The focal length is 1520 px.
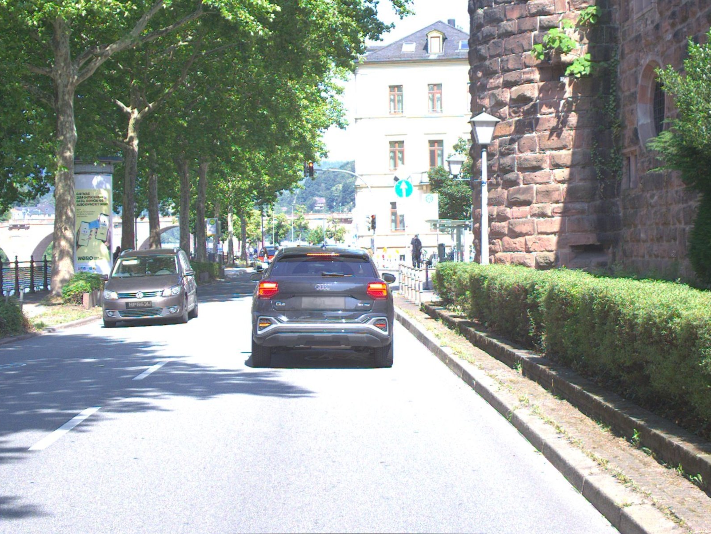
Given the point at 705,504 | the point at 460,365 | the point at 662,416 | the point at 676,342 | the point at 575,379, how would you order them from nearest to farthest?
the point at 705,504
the point at 676,342
the point at 662,416
the point at 575,379
the point at 460,365

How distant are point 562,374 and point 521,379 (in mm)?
1705

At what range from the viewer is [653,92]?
36.0 metres

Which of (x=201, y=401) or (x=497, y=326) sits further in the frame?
(x=497, y=326)

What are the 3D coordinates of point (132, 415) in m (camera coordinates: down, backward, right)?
(1.30, -13.42, -1.97)

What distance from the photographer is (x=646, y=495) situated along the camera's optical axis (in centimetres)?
837

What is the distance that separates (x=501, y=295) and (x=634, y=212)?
18.2 m

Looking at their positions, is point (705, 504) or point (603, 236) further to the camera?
point (603, 236)

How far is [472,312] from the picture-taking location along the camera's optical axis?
87.6ft

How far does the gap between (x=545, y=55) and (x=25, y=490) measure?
29.9m

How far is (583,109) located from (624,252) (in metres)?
3.71

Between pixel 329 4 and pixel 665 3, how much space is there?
10.3 metres

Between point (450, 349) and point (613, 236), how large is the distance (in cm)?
1813

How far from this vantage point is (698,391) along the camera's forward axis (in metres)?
9.46

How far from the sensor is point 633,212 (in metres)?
38.2

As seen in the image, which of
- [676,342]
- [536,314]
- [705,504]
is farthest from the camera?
[536,314]

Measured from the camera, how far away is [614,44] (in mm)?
38218

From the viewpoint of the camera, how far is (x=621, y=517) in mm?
8126

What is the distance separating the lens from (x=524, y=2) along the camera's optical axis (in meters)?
39.5

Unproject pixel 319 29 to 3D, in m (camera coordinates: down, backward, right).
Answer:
(-6.90, -44.60, -1.05)

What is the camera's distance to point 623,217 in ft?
125

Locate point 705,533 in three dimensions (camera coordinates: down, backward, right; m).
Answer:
(1.25, -7.22, 1.65)
